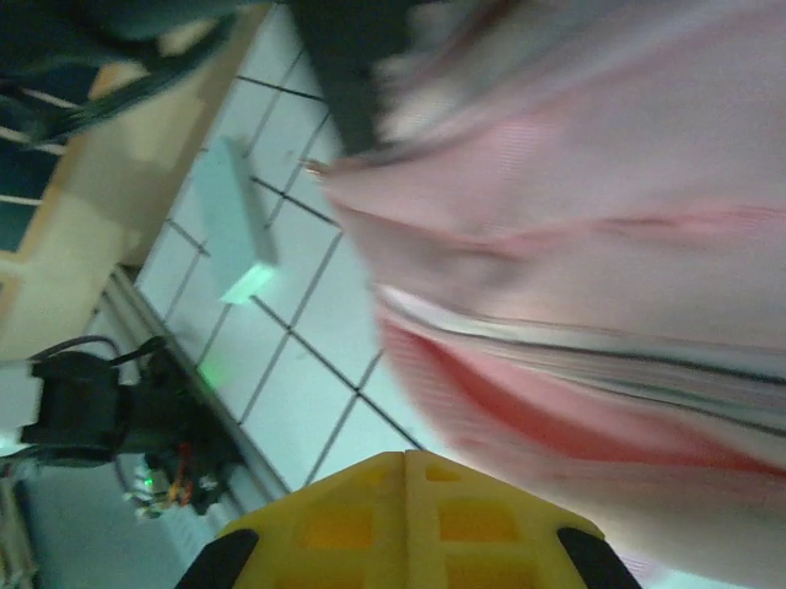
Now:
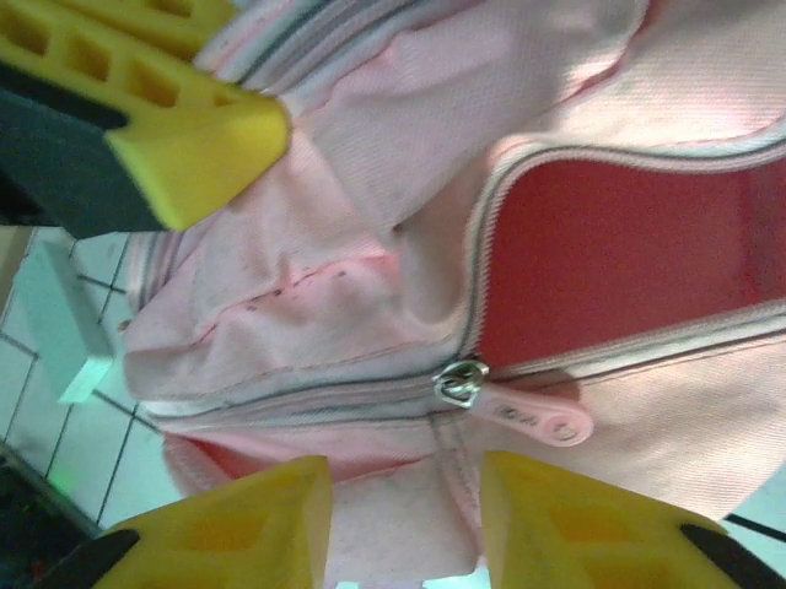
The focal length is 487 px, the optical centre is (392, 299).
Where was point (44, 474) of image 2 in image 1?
[195, 364]
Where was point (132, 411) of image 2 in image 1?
[288, 325]
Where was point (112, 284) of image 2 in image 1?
[284, 191]
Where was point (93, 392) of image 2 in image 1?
[251, 297]
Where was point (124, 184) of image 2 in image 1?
moved
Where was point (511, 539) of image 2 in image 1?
on the gripper
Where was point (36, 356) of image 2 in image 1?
[201, 249]
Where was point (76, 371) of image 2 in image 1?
[243, 271]
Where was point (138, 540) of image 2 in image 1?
on the gripper
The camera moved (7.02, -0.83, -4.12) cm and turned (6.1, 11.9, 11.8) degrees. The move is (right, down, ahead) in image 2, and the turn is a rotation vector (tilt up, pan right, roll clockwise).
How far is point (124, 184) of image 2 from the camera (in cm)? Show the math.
Match in image 1: it moved, so can't triangulate
Estimated depth ≈ 10.0 cm
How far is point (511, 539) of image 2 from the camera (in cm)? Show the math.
Match in image 1: it moves with the camera, so can't triangulate
Estimated depth ≈ 7.1 cm
